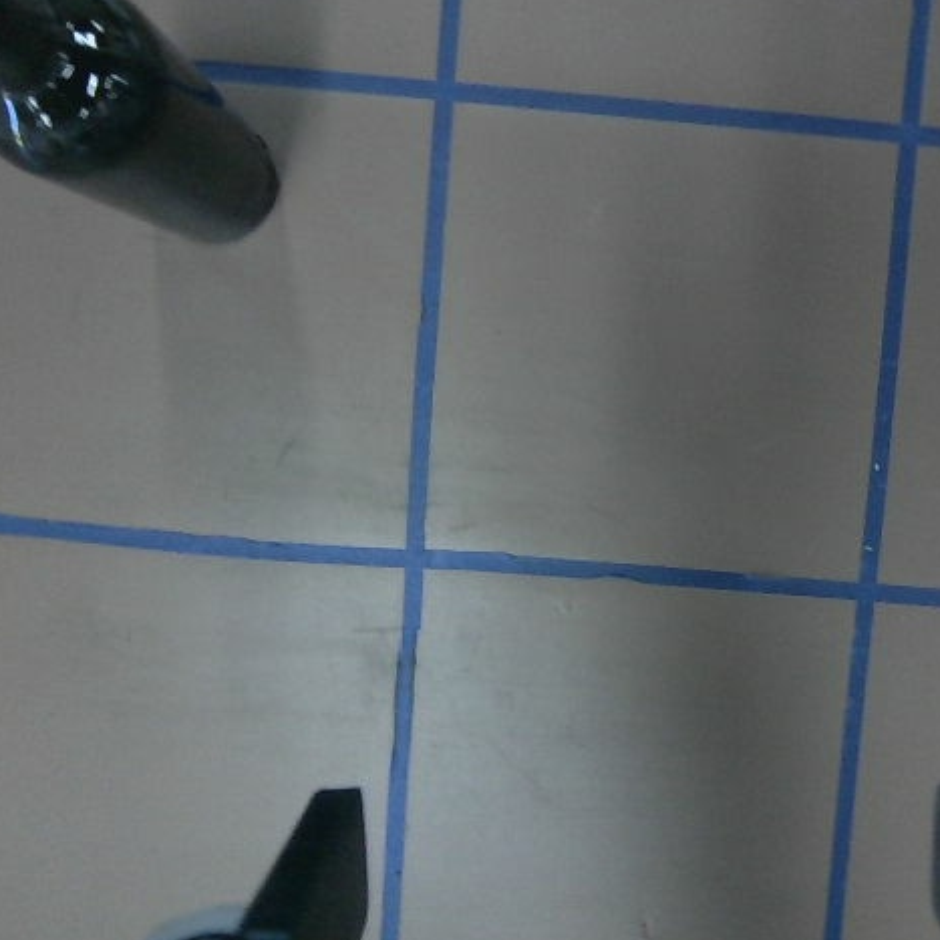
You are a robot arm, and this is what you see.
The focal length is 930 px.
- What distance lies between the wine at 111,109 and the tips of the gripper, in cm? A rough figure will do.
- About 29 centimetres.
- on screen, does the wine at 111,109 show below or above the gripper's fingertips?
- Above.
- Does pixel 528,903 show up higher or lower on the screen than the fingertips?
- Lower.
